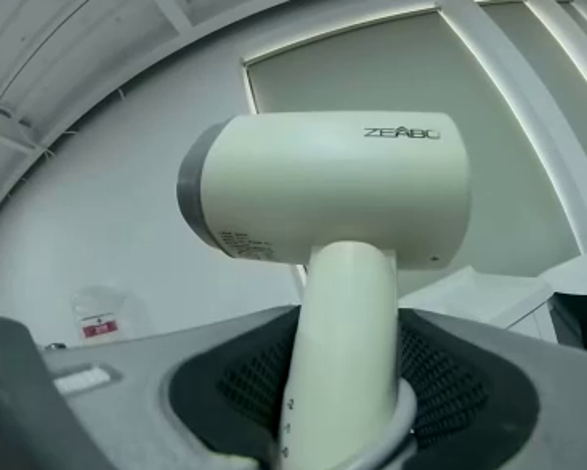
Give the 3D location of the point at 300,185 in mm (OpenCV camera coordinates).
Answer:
(3, -20, 97)

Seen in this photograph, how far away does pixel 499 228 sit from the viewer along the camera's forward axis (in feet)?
3.274

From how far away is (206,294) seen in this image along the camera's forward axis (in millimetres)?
1372

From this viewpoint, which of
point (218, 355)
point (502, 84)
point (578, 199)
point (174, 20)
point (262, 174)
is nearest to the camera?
point (218, 355)

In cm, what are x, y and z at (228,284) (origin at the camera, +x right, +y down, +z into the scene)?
(-34.5, 26.3, 132.7)

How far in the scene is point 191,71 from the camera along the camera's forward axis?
1498 millimetres

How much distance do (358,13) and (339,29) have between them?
17.6cm

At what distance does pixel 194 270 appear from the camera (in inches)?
55.07

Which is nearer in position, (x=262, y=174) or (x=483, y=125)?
(x=262, y=174)

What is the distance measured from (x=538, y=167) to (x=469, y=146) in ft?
1.575

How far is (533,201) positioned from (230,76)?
203.3 centimetres

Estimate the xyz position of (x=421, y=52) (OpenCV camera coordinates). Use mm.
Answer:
(780, -1205, 1153)

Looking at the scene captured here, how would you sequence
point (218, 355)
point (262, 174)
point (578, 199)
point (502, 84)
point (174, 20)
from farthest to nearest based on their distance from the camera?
point (174, 20) → point (502, 84) → point (578, 199) → point (262, 174) → point (218, 355)

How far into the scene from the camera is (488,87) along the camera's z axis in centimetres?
101.1

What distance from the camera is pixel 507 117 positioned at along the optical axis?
97.4 cm

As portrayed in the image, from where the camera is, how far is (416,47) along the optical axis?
1164 millimetres

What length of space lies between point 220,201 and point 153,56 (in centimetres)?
199.4

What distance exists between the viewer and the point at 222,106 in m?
1.391

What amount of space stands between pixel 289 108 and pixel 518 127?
1.469m

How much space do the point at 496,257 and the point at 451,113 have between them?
89.1 centimetres

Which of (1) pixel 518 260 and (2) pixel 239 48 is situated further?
(2) pixel 239 48

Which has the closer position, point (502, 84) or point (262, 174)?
point (262, 174)

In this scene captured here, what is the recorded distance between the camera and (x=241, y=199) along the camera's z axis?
0.108m
